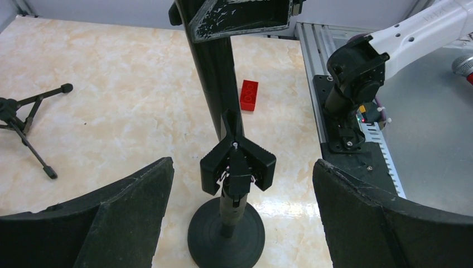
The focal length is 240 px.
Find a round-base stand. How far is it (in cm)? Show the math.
Position in the image: (217, 251)
Opposite edges: (188, 232), (264, 232)
Apparent span = 264 - 188 = 76 px
True span ≈ 10.9 cm
Distance = focal length × true span / apparent span = 240 × 10.9 / 76 = 34.4 cm
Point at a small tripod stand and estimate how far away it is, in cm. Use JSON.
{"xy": [18, 125], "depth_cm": 38.4}
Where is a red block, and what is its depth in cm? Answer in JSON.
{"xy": [250, 85], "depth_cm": 49.2}
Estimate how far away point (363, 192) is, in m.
0.091
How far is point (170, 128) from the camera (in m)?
0.443
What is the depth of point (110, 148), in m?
0.409
